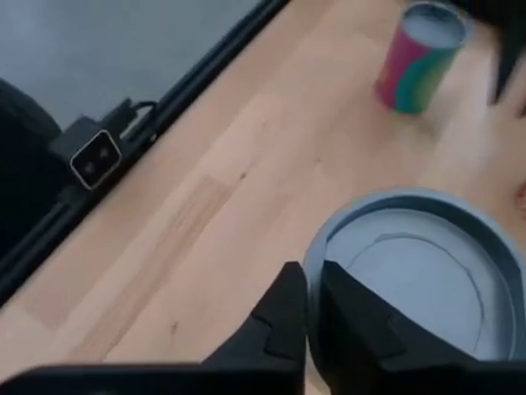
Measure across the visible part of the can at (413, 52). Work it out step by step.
Actual span ≈ 5.6 cm
Edges: (393, 41), (445, 71)
Span in the image = √((445 − 393)² + (71 − 41)²) = 60 px
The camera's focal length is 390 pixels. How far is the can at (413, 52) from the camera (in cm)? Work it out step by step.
Distance = focal length × actual span ÷ span in the image = 390 × 5.6 ÷ 60 = 36.4 cm
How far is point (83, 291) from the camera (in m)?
0.311
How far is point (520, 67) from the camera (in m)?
0.443
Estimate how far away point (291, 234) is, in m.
0.341
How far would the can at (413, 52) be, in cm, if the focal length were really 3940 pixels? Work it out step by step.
Distance = focal length × actual span ÷ span in the image = 3940 × 5.6 ÷ 60 = 367.7 cm
